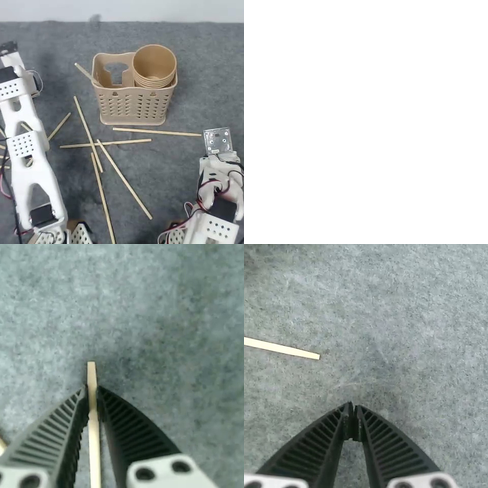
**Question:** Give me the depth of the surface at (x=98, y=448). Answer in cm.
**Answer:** 12.9 centimetres

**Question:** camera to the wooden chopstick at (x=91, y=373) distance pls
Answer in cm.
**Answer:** 12.1 centimetres

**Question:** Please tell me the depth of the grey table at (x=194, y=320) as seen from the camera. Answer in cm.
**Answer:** 11.8 centimetres

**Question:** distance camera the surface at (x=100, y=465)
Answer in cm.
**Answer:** 13.2 centimetres

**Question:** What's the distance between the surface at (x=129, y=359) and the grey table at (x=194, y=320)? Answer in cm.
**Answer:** 3.8 centimetres

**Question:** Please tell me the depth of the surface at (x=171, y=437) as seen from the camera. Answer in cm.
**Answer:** 13.0 centimetres

